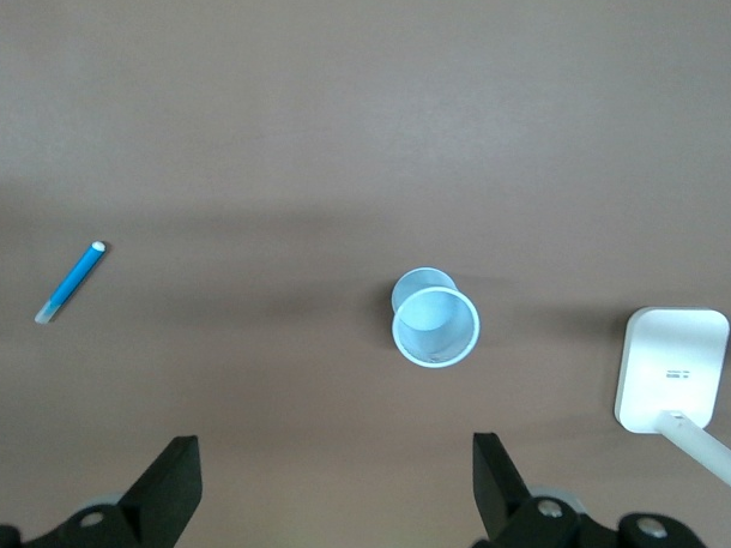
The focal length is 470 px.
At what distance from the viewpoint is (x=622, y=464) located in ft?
2.04

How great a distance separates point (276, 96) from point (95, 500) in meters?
0.60

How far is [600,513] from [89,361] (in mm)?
726

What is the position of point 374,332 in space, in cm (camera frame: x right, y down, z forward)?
(1.2, 7.4, 58.7)

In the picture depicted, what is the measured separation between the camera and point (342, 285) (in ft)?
1.89

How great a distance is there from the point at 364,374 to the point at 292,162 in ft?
0.92

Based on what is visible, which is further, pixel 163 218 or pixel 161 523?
pixel 163 218

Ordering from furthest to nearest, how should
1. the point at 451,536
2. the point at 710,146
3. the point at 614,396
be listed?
1. the point at 451,536
2. the point at 614,396
3. the point at 710,146

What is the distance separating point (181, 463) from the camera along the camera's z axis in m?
0.13

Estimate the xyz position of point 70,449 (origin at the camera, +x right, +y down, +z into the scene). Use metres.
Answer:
(-0.405, 0.240, 0.632)

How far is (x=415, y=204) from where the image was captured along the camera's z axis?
55.1 cm

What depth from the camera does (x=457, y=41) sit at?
51.1 centimetres

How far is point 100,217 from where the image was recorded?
56.1cm

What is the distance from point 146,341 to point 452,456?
0.43 metres

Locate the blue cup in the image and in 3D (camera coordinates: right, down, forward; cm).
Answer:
(436, 326), at (8.9, 6.5, 57.6)

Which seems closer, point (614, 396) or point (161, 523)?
point (161, 523)

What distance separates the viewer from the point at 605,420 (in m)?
0.61

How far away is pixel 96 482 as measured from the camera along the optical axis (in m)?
0.64
